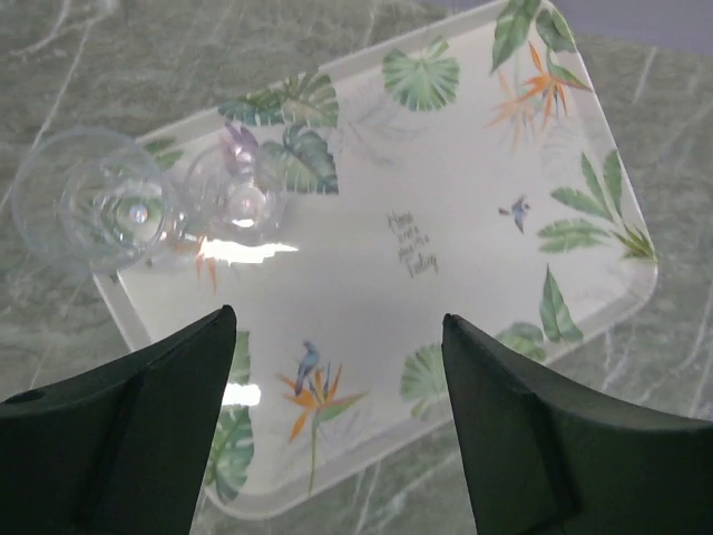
Operator: Which of the gripper's sides, right or left, faces the marble from the wrist camera's view?
Robot: left
Operator: Which image direction, left or right, takes a centred tool toward the marble?
Robot: left
